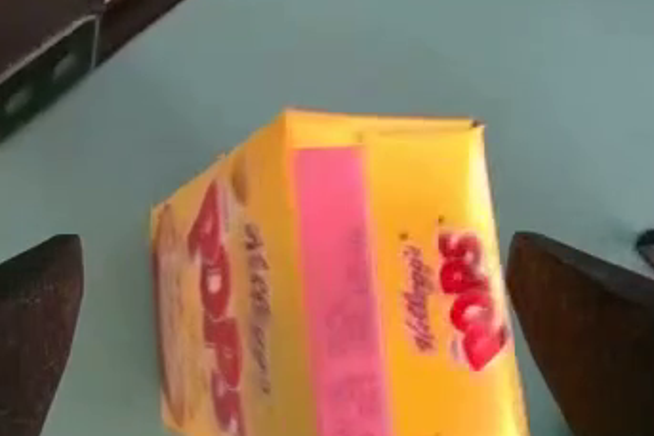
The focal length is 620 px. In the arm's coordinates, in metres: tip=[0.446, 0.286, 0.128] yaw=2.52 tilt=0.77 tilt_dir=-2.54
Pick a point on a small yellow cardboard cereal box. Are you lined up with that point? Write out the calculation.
Small yellow cardboard cereal box: pixel (342, 307)
Going straight down, the gripper lands at: (316, 273)
Gap right in the image: about -0.003 m
Gap up in the image: about -0.008 m
Image right, in the arm's axes = (cos(yaw), sin(yaw)) = (cos(2.52), sin(2.52)) = (-0.813, 0.582)
Image up, in the arm's axes = (-sin(yaw), cos(yaw)) = (-0.582, -0.813)
Move = gap right * image right + gap up * image up = -0.003 * (-0.813, 0.582) + (-0.008) * (-0.582, -0.813) = (0.007, 0.005) m
Target = tip + move = (0.446, 0.286) + (0.007, 0.005) = (0.453, 0.291) m
Length of the move = sqrt(0.007^2 + 0.005^2) = 0.009 m
Lined up (within 0.02 m)? 0.009 < 0.02, so yes
